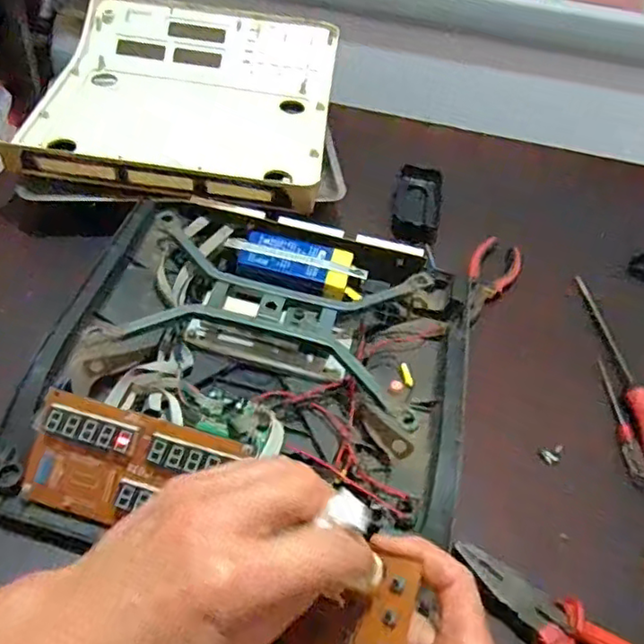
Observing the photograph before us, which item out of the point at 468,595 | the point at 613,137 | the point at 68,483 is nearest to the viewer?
the point at 468,595

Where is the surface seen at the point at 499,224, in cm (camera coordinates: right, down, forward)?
(21.0, -11.8, 75.2)

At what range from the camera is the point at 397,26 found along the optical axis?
1412mm

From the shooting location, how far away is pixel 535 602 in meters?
0.451

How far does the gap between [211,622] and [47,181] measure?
19.79 inches

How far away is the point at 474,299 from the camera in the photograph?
0.642m

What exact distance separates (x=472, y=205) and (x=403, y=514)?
44.4cm

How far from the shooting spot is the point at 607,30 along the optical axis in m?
1.247

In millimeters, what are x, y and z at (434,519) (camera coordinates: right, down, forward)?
(75, 132, 440)

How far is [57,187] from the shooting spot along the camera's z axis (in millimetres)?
612

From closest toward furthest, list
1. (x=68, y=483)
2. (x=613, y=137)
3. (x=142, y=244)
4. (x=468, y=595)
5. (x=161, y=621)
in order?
(x=161, y=621) → (x=468, y=595) → (x=68, y=483) → (x=142, y=244) → (x=613, y=137)

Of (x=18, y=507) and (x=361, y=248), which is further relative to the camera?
(x=361, y=248)

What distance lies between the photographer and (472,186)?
2.599ft

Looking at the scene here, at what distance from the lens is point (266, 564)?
25.4cm

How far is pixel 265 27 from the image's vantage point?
0.800 meters

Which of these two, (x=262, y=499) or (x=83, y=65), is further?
(x=83, y=65)

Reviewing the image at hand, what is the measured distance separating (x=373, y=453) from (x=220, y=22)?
0.621m

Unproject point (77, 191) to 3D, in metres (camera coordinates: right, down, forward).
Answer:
(-0.254, -0.135, 0.615)

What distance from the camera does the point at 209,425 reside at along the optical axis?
0.474 m

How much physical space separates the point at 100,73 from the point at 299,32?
26.9 cm

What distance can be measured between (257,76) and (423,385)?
49.1 centimetres

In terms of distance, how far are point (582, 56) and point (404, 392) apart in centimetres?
108.3

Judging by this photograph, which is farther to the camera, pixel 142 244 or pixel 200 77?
pixel 200 77
